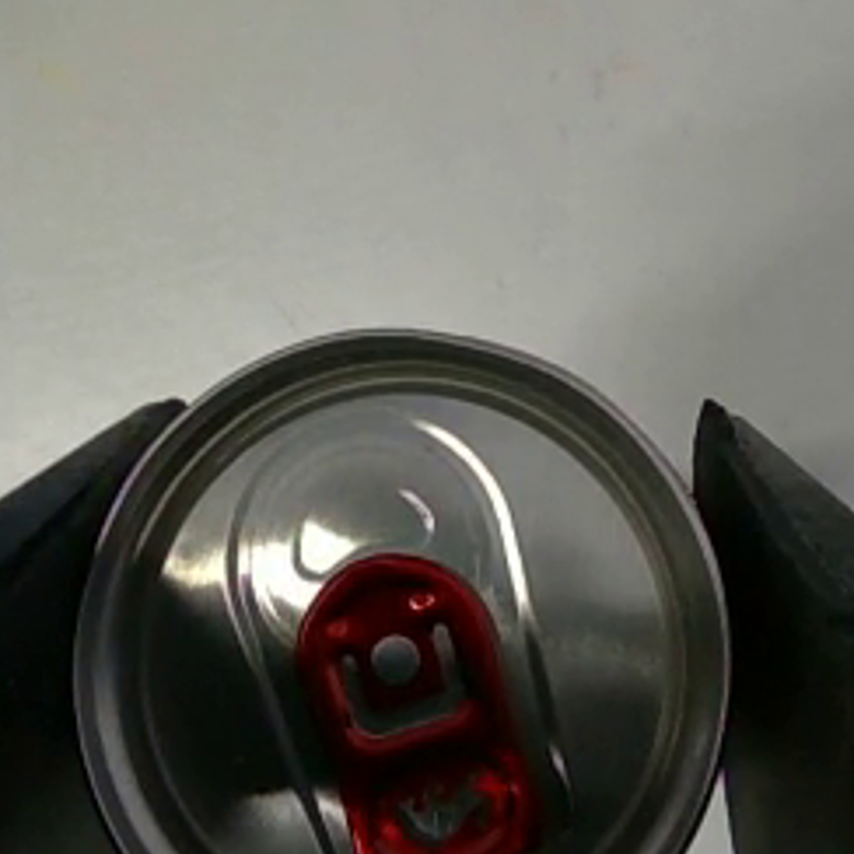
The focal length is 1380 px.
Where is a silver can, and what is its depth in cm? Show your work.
Pixel: (407, 645)
Endpoints: (78, 673), (726, 673)
Span in pixels = 726 - 78 = 648 px
Real span: about 5.1 cm
Depth = focal length * real span / span in pixels = 1380 * 5.1 / 648 = 10.9 cm
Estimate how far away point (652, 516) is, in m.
0.110
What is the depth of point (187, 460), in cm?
11.4
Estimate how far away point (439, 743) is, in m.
0.104
